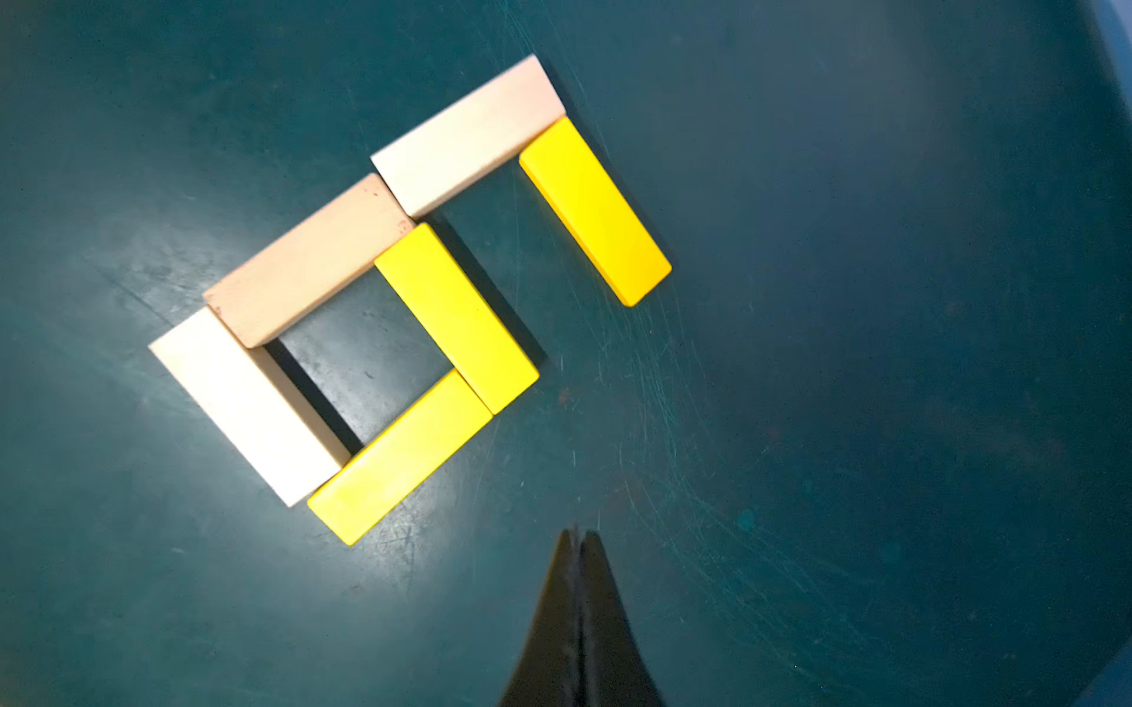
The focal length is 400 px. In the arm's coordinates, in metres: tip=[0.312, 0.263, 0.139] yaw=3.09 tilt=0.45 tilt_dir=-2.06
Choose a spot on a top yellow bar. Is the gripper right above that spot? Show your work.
Top yellow bar: at (594, 210)
Going straight down, the gripper lands at: (521, 426)
Offset right in the image ≈ 0.036 m
Offset up in the image ≈ 0.107 m
Image right, in the arm's axes = (cos(yaw), sin(yaw)) = (cos(3.09), sin(3.09)) = (-0.999, 0.052)
Image up, in the arm's axes = (-sin(yaw), cos(yaw)) = (-0.052, -0.999)
Move = offset right × image right + offset up × image up = 0.036 × (-0.999, 0.052) + 0.107 × (-0.052, -0.999) = (-0.042, -0.105) m
Target = tip + move = (0.312, 0.263) + (-0.042, -0.105) = (0.270, 0.158) m
Distance to move = √((-0.042)² + (-0.105)²) = 0.113 m
Lined up (within 0.02 m)? 0.113 ≥ 0.02, so no
